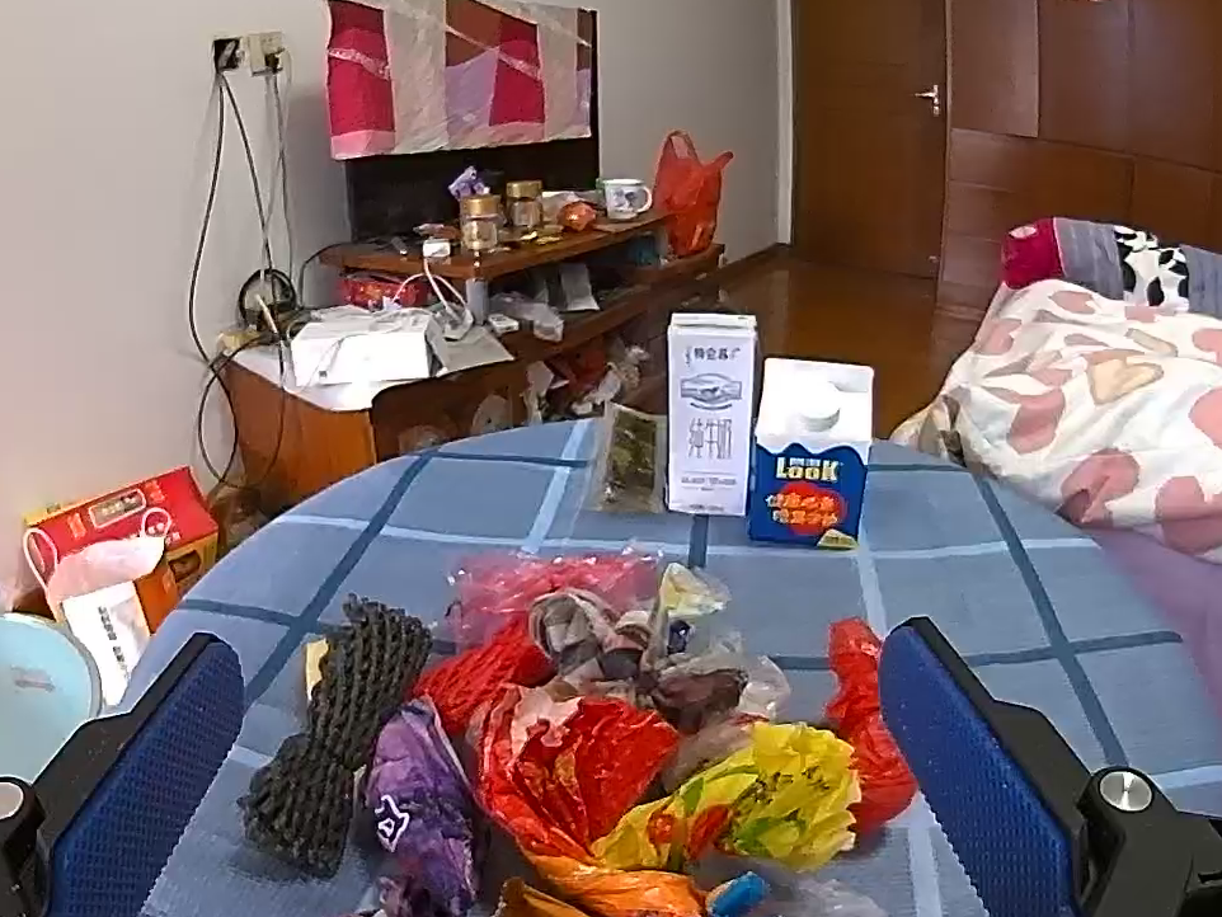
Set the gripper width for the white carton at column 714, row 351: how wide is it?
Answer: 5.3 centimeters
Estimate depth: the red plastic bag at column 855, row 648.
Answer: 30.3 centimeters
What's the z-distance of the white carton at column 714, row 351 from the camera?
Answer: 47.6 centimeters
